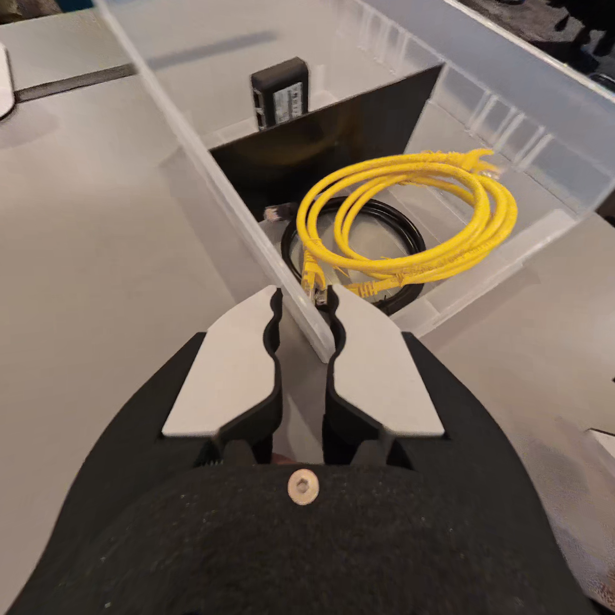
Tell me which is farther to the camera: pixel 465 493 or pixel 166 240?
pixel 166 240

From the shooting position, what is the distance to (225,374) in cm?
7.7

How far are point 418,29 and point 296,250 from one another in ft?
0.621

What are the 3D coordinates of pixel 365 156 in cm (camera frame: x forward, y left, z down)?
(21.7, -4.9, -12.7)

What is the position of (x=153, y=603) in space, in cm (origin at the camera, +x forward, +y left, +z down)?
(3.7, 2.2, 4.2)

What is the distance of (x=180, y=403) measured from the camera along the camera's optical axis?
0.069 m

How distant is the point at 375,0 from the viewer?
0.208m

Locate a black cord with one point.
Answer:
[412, 233]

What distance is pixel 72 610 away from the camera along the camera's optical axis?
0.118ft

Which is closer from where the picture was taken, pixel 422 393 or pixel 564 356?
pixel 422 393

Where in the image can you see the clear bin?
[233,206]

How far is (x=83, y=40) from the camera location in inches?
12.83

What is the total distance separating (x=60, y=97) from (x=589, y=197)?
19.48 inches

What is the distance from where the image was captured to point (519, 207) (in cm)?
20.4

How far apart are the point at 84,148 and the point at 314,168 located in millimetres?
239

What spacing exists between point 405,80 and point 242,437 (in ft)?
0.758

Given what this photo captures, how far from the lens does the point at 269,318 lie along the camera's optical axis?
10.0 cm

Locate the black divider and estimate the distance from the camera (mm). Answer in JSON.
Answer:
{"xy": [332, 139], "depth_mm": 183}

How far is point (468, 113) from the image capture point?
19.8 centimetres

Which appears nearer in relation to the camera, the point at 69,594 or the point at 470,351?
the point at 69,594
